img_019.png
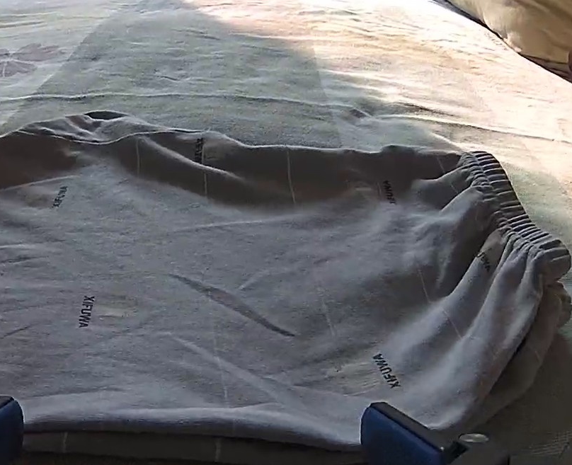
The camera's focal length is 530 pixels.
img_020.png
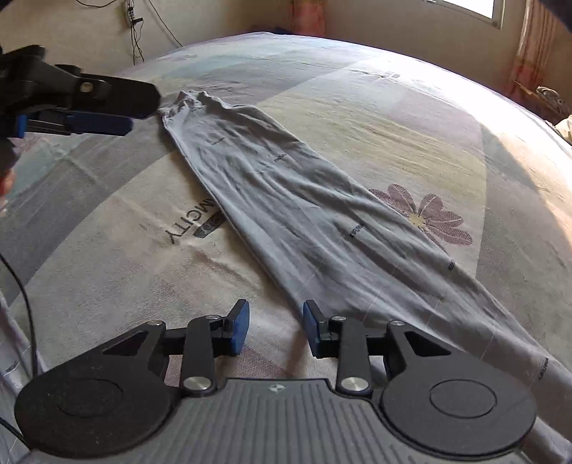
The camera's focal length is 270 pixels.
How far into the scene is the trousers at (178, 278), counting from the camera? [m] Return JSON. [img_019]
{"answer_m": 0.227}
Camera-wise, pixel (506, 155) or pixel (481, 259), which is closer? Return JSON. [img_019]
{"answer": "pixel (481, 259)"}
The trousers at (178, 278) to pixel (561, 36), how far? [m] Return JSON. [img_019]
{"answer_m": 0.695}
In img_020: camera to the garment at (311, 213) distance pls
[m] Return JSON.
{"answer_m": 0.220}
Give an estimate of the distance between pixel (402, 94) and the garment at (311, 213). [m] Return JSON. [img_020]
{"answer_m": 0.407}
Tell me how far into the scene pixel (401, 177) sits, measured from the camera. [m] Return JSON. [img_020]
{"answer_m": 0.255}
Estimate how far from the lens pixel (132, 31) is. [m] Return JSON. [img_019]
{"answer_m": 0.537}
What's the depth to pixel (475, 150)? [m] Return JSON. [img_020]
{"answer_m": 0.302}
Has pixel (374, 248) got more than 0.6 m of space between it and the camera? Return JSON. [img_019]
{"answer": false}
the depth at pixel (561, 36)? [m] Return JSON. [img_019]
{"answer_m": 0.653}
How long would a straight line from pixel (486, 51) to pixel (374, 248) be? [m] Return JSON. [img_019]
{"answer_m": 0.530}
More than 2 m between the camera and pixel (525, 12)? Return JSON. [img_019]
{"answer": false}
